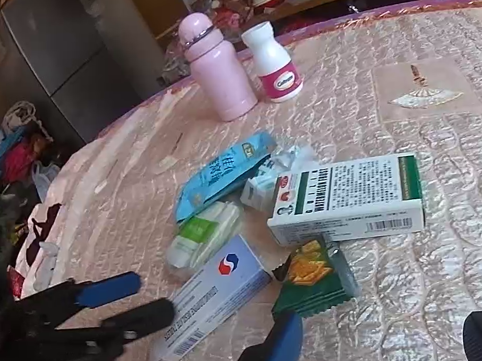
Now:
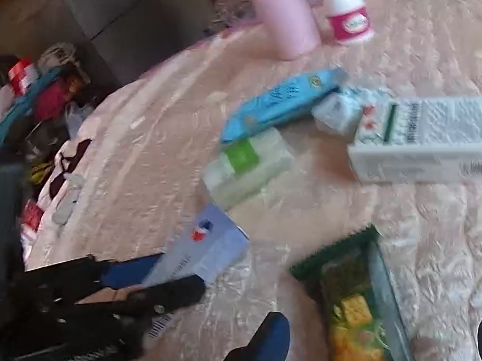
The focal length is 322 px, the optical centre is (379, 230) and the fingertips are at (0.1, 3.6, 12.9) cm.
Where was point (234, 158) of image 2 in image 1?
[188, 233]
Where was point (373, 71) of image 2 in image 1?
[300, 130]
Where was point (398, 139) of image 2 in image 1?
[308, 207]
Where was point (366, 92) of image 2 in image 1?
[292, 156]
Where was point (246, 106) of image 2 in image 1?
[192, 181]
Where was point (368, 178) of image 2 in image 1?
[289, 244]
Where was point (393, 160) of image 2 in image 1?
[306, 227]
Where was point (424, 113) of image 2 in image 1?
[331, 178]
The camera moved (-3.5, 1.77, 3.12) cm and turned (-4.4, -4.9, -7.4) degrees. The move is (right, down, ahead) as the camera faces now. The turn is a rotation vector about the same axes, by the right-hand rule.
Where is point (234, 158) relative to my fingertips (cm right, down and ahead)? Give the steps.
Match in image 1: (188, 233)
Lens distortion: too large to triangulate
Depth ≈ 23.5 cm
Right of the camera ≈ -11.7 cm
Down from the camera ≈ -5.8 cm
Offset = (right, down, depth) − fingertips = (-11.7, -5.8, 23.5) − (0.1, 3.6, 12.9) = (-11.8, -9.4, 10.6) cm
Between the fingers? no
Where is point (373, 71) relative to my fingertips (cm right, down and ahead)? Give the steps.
Match in image 1: (300, 130)
Lens distortion: too large to triangulate
Depth ≈ 29.7 cm
Right of the camera ≈ -0.6 cm
Down from the camera ≈ -16.1 cm
Offset = (right, down, depth) − fingertips = (-0.6, -16.1, 29.7) − (0.1, 3.6, 12.9) = (-0.7, -19.7, 16.8) cm
Between the fingers? no
